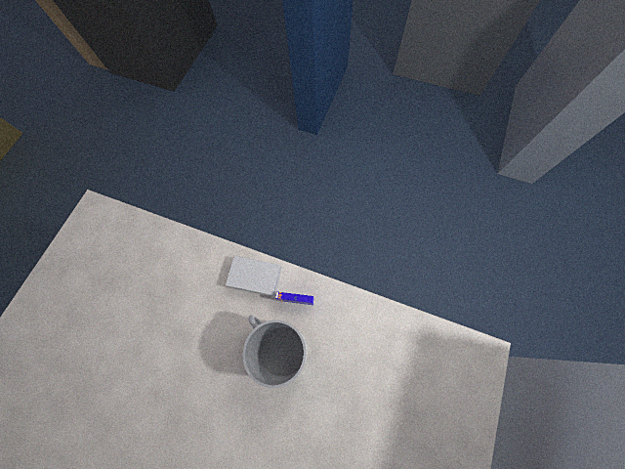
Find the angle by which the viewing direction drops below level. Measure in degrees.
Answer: 70°.
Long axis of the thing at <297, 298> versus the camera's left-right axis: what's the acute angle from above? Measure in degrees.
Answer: 7°.
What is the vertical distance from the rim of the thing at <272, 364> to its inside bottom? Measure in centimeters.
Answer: 9.9 cm.
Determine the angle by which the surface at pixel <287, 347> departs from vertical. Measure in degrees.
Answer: 90°.
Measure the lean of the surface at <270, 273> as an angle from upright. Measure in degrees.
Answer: 90°.
